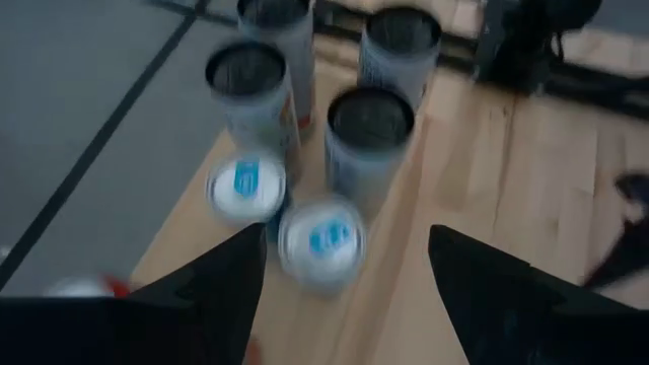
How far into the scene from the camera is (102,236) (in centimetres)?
133.6

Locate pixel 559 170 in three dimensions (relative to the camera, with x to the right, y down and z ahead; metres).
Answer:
(0.371, -0.024, 0.519)

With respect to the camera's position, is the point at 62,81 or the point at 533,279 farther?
the point at 62,81

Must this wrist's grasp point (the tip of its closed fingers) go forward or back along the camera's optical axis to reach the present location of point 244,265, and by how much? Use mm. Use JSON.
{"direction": "back", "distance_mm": 29}

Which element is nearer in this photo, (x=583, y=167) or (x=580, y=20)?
(x=580, y=20)

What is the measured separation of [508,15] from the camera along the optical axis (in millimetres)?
505

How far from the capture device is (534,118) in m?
0.56

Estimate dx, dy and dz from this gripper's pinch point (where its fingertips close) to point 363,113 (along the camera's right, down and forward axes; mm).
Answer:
(13, -64, 95)

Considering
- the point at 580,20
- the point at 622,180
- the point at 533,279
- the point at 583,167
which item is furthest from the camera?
the point at 583,167

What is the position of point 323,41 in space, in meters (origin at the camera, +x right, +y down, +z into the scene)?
(-0.005, -0.266, 0.601)

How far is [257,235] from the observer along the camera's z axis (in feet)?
0.30

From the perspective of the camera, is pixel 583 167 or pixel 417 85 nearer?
pixel 417 85

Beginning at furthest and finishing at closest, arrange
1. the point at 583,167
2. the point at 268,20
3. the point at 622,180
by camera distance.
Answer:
1. the point at 583,167
2. the point at 622,180
3. the point at 268,20

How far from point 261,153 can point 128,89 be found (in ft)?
5.75

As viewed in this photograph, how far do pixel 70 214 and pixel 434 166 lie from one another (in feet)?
5.00

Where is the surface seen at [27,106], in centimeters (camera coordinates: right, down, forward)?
(-145.8, -38.6, 158.5)

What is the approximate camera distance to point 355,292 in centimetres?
45.0

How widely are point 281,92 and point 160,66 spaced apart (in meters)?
1.76

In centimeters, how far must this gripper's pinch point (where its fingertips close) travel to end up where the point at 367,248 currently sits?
37.4

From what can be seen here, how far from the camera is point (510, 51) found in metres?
0.54

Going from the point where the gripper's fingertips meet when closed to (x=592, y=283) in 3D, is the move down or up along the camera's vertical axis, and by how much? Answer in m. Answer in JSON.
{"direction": "down", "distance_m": 0.066}

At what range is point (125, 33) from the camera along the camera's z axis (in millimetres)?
1765

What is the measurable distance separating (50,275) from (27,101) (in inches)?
35.93

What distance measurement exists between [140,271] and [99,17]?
2.12 m

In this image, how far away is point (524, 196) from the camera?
1.650 feet

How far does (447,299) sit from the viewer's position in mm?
95

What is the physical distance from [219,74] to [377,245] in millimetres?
336
